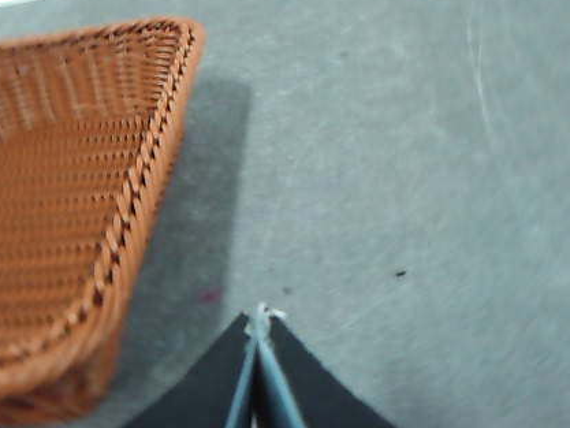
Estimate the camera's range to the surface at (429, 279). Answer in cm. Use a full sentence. The z-distance from the camera to the surface at (429, 279) is 27.8 centimeters.
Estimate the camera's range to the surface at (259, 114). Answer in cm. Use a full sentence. The z-distance from the camera to the surface at (259, 114) is 41.6 centimeters.
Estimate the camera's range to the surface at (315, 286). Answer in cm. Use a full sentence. The z-distance from the camera to the surface at (315, 286) is 28.4 centimeters.
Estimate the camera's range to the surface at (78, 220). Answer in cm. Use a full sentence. The z-distance from the camera to the surface at (78, 220) is 33.3 centimeters.
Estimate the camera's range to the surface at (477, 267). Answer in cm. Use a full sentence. The z-distance from the camera to the surface at (477, 267) is 28.0 centimeters.
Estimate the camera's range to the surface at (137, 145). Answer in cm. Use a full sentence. The z-distance from the camera to the surface at (137, 145) is 38.4 centimeters.
